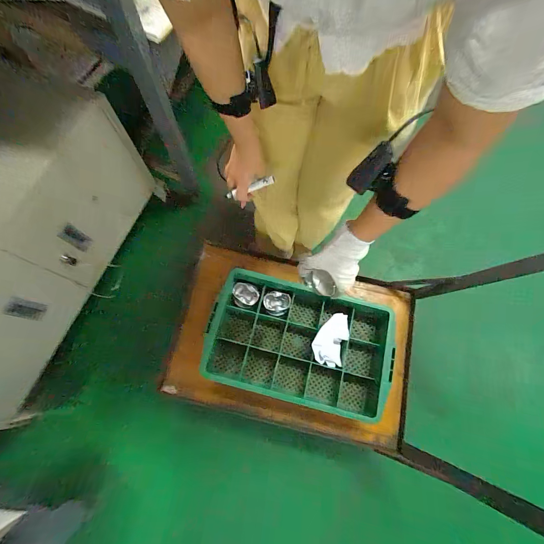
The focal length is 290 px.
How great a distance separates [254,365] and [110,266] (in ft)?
2.076

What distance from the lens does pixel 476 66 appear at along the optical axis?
0.214 metres

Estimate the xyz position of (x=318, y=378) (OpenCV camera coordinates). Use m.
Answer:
(0.140, 0.321, 0.863)

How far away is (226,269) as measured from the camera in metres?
1.093

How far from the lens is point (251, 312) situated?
890mm

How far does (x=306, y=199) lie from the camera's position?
755 millimetres

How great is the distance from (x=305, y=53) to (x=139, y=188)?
0.826 m

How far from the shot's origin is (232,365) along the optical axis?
860 mm

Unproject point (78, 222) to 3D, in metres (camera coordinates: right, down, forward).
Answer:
(-0.569, -0.146, 0.842)

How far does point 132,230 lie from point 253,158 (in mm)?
713

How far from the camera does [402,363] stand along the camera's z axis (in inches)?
35.76

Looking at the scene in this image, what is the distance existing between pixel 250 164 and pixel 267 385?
0.623 metres

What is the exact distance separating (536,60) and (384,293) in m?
0.839

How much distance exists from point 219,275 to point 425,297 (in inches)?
28.37

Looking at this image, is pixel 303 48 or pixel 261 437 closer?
pixel 303 48

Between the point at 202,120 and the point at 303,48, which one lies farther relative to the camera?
the point at 202,120

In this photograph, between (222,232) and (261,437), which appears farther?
(222,232)

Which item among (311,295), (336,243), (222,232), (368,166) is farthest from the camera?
(222,232)

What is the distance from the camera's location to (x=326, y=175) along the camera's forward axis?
67.6 cm

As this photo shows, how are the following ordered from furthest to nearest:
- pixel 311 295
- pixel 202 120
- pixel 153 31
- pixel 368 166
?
pixel 311 295 > pixel 202 120 > pixel 153 31 > pixel 368 166

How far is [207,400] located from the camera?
994mm

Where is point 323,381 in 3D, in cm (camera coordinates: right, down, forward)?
(15.5, 32.8, 85.8)

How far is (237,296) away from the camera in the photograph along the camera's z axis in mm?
918
